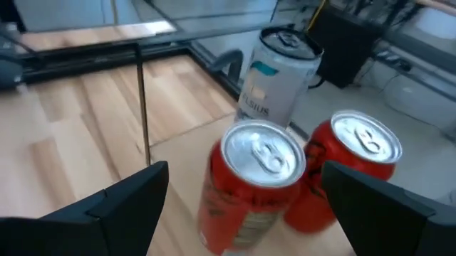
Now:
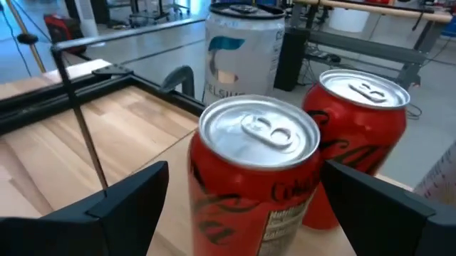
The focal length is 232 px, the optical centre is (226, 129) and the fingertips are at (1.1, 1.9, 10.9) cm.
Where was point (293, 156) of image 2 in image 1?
[276, 182]
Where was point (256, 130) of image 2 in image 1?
[260, 153]
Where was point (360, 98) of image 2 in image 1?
[355, 146]
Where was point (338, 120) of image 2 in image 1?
[332, 157]
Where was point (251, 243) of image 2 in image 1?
[233, 225]
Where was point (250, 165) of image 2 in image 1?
[244, 177]
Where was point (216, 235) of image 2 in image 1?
[214, 211]
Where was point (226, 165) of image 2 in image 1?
[229, 171]
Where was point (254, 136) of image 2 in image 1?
[257, 157]
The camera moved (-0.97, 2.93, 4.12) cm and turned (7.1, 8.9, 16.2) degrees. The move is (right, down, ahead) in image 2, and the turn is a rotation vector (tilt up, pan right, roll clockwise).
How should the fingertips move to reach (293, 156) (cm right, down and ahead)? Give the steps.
Match in image 1: (276, 182)
Lens distortion: small
With the camera's turn undone = (276, 182) rotated by (-7.1, -8.9, -16.2) degrees = (257, 200)
Disparity in y = 200 − 156 = 44 px
Pixels from centre = 200 − 129 = 71 px
Depth = (focal length × move down − pixels from centre × move ahead) / disparity = (232 × 2.93 − 71 × 4.12) / 44 = (679.76 − 292.52) / 44 = 387.24 / 44 = 8.8 cm
Right of the camera = (x − centre x) × depth / focal length = (293 − 226) × 8.8 / 232 = 2.5 cm
Down from the camera = (y − centre y) × depth / focal length = (156 − 129) × 8.8 / 232 = 1.0 cm
From the fingertips = (right, down, depth) − fingertips = (2.5, 1.0, 8.8) − (1.1, 1.9, 10.9) = (1.4, -0.9, -2.1) cm
If I closed now, would that point be between the fingertips? maybe
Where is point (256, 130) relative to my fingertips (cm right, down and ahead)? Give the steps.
Match in image 1: (260, 153)
Lens distortion: small
With the camera's turn undone = (260, 153) rotated by (-7.1, -8.9, -16.2) degrees = (234, 176)
Disparity in y = 176 − 130 = 46 px
Pixels from centre = 176 − 129 = 47 px
Depth = (focal length × move down − pixels from centre × move ahead) / disparity = (232 × 2.93 − 47 × 4.12) / 46 = (679.76 − 193.64) / 46 = 486.12 / 46 = 10.6 cm
Right of the camera = (x − centre x) × depth / focal length = (256 − 226) × 10.6 / 232 = 1.4 cm
Down from the camera = (y − centre y) × depth / focal length = (130 − 129) × 10.6 / 232 = 0.0 cm
From the fingertips = (right, down, depth) − fingertips = (1.4, 0.0, 10.6) − (1.1, 1.9, 10.9) = (0.3, -1.9, -0.3) cm
If I closed now, would that point be between the fingertips? maybe
